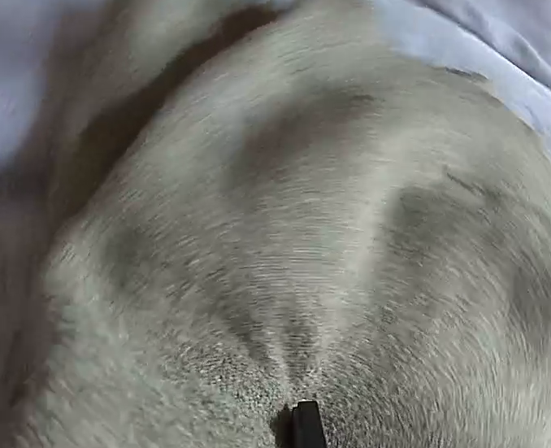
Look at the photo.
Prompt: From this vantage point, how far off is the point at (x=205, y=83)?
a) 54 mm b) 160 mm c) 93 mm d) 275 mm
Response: b)

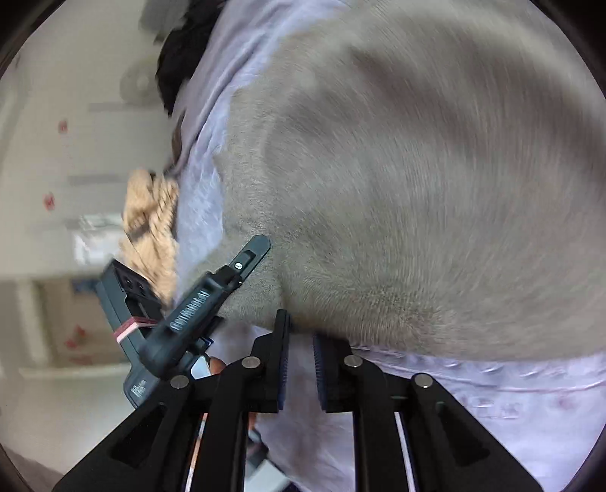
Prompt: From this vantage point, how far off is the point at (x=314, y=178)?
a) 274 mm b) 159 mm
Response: b)

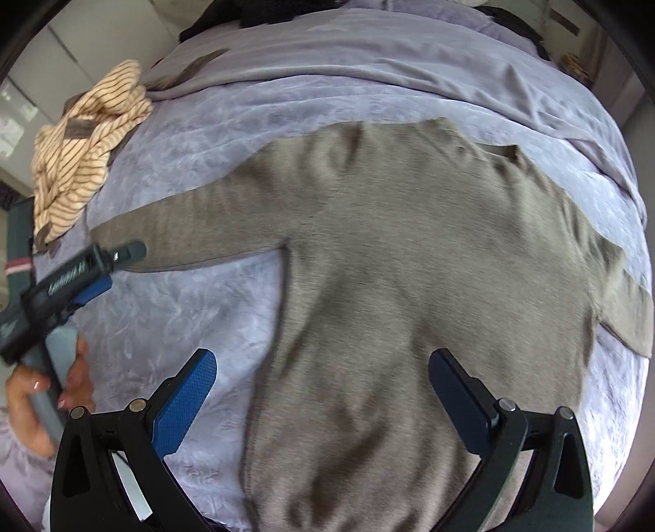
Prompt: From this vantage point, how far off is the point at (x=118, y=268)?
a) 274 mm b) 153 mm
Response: b)

